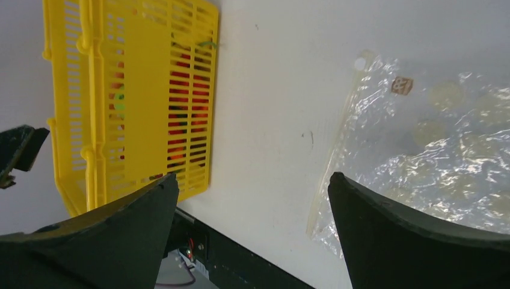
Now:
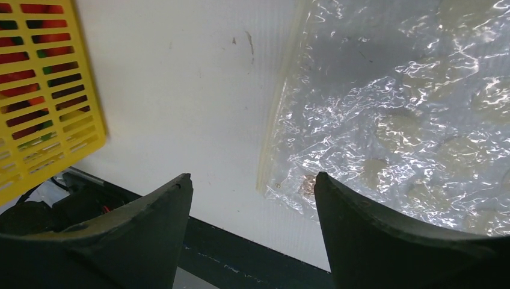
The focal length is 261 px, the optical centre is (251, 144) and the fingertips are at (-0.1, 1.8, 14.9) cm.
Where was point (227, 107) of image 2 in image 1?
[292, 173]
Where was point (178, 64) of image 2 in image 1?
[267, 144]
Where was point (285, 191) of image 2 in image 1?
[325, 236]
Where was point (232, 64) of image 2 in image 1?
[299, 148]
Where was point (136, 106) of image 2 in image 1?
[233, 167]
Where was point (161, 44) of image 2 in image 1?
[259, 132]
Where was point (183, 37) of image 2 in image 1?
[273, 130]
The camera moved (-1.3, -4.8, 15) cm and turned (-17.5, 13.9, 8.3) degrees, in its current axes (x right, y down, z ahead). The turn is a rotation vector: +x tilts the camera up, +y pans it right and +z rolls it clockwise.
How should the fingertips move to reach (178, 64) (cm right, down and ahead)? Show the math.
In image 1: (267, 144)
Lens distortion: small
With the camera's turn undone = (267, 144) rotated by (17.5, -13.9, -8.3) degrees = (196, 63)
Disparity in x = 196 - 178 = 18 px
Pixels from centre = 196 - 251 = -55 px
Depth = (focal length * move right - pixels from centre * move ahead) / disparity = (261 * (-1.3) - (-55) * 15) / 18 = (-339.3 - (-825)) / 18 = 485.7 / 18 = 27.0 cm
Right of the camera = (x - centre x) * depth / focal length = (178 - 251) * 27.0 / 261 = -7.6 cm
Down from the camera = (y - centre y) * depth / focal length = (64 - 144) * 27.0 / 261 = -8.3 cm
From the fingertips = (right, down, depth) - fingertips = (-7.6, -8.3, 27.0) - (-0.1, 1.8, 14.9) = (-7.5, -10.1, 12.1) cm
Between the fingers? no
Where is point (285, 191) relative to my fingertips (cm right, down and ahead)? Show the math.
In image 1: (325, 236)
Lens distortion: small
With the camera's turn undone = (325, 236) rotated by (17.5, -13.9, -8.3) degrees = (263, 145)
Disparity in y = 145 - 191 = -46 px
Pixels from centre = 145 - 144 = 1 px
Depth = (focal length * move down - pixels from centre * move ahead) / disparity = (261 * (-4.8) - 1 * 15) / (-46) = (-1252.8 - 15) / (-46) = -1267.8 / (-46) = 27.6 cm
Right of the camera = (x - centre x) * depth / focal length = (285 - 251) * 27.6 / 261 = 3.6 cm
Down from the camera = (y - centre y) * depth / focal length = (191 - 144) * 27.6 / 261 = 5.0 cm
From the fingertips = (right, down, depth) - fingertips = (3.6, 5.0, 27.6) - (-0.1, 1.8, 14.9) = (3.7, 3.2, 12.7) cm
Between the fingers? no
